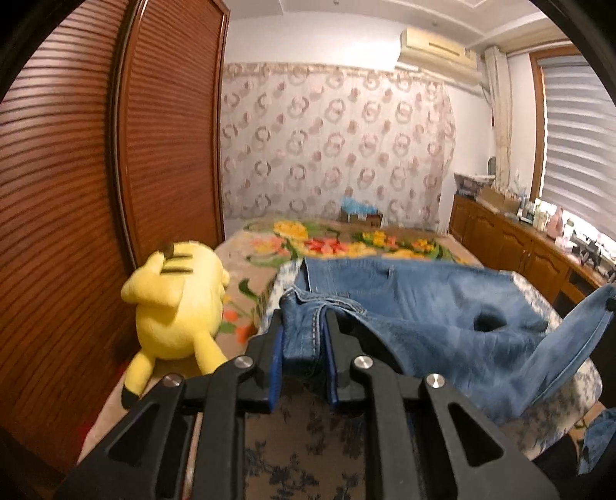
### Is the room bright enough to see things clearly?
Yes, the room is well lit and most things are easy to make out, though the corners of the picture are dark.

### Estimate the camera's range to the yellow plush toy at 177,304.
42.1 centimetres

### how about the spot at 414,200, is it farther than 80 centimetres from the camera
Yes

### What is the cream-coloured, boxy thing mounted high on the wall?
An air conditioner

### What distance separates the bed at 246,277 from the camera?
82.6 centimetres

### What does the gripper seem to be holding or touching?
It seems to be gripping a piece of blue denim clothing.

